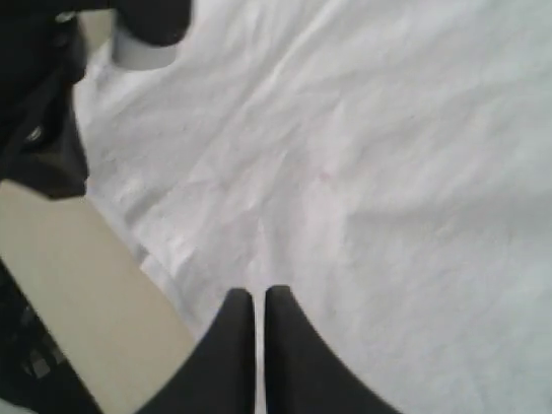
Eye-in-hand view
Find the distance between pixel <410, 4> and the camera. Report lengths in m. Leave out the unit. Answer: 0.225
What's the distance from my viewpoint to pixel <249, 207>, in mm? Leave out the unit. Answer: 252
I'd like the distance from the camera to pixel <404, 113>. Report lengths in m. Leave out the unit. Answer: 0.225
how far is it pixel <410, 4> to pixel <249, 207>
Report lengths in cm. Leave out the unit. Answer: 12.0
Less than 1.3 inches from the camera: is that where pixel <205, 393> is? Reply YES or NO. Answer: NO
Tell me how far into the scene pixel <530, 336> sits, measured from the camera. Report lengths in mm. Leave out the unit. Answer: 203
